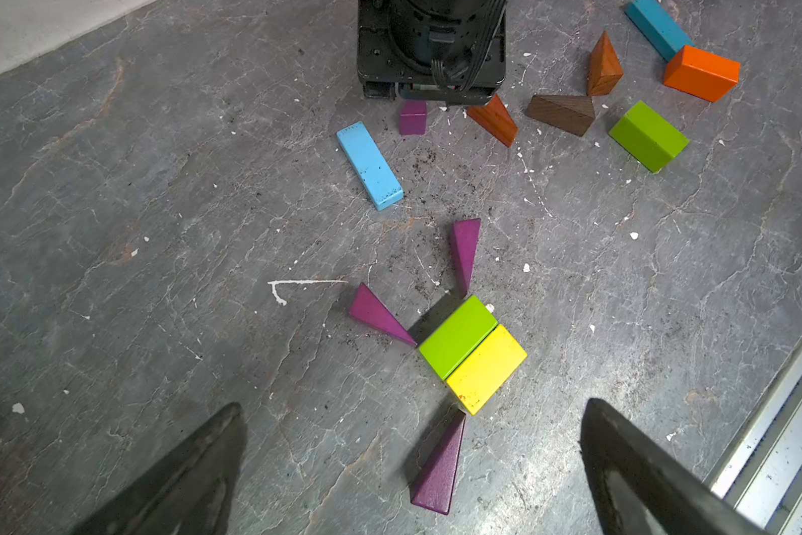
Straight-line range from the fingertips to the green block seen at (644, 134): 352 mm.
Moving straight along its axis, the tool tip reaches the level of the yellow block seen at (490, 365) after 120 mm.
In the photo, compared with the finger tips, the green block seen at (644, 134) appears higher.
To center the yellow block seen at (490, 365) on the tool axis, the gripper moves 57 mm right and 106 mm down.
